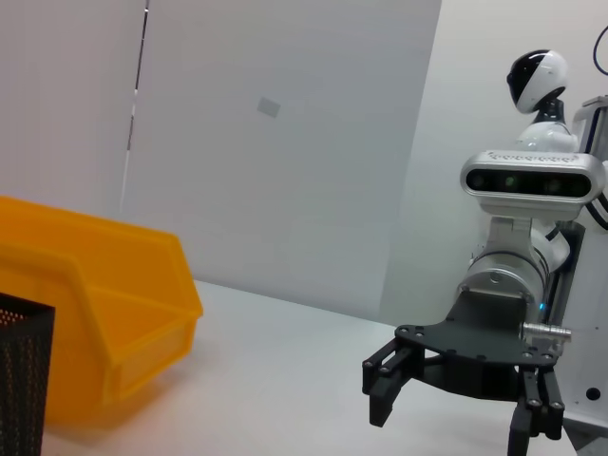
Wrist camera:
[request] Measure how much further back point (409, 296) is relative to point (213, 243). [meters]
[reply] approx. 1.63 m
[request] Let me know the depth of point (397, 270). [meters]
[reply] approx. 2.45 m
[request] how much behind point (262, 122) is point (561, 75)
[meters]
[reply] approx. 1.09 m
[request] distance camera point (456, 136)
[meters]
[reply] approx. 2.35 m
